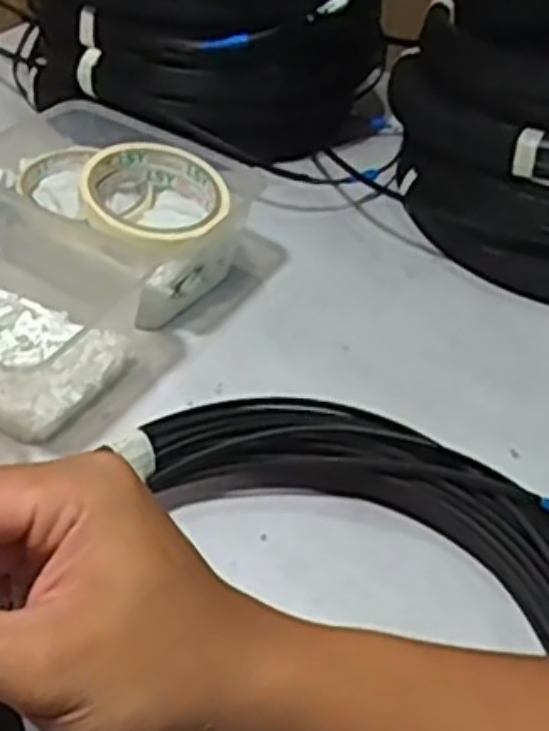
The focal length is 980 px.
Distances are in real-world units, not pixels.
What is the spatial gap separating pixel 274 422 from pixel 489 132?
26.6cm

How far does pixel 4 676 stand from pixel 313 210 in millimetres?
520

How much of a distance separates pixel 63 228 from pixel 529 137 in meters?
0.289

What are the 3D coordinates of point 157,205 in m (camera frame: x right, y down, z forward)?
(-0.075, -0.104, 0.627)

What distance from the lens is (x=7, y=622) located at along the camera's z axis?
0.268 m

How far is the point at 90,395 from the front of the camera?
0.541 m

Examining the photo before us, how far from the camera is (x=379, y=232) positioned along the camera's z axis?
709mm

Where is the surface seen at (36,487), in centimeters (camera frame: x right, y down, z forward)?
(-7.1, 3.6, 28.7)

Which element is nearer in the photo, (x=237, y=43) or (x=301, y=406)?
(x=301, y=406)

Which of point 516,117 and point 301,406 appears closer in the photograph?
point 301,406

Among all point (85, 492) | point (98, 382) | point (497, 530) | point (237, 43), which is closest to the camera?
point (85, 492)

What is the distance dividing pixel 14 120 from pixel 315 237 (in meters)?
0.266

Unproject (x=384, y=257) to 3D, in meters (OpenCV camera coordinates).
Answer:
(0.075, -0.074, 0.678)

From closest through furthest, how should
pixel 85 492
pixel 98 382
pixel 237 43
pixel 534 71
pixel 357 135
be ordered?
1. pixel 85 492
2. pixel 98 382
3. pixel 534 71
4. pixel 237 43
5. pixel 357 135

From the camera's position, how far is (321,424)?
48.9 centimetres

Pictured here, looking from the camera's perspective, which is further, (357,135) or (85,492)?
(357,135)

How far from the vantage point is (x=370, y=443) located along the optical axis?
0.486m

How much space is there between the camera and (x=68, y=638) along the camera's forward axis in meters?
0.266

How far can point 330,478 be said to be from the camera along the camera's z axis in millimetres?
497

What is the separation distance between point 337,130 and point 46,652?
1.934 ft

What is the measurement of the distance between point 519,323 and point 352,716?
1.257ft

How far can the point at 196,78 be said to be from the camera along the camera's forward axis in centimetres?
71.1

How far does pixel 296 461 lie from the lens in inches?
19.34
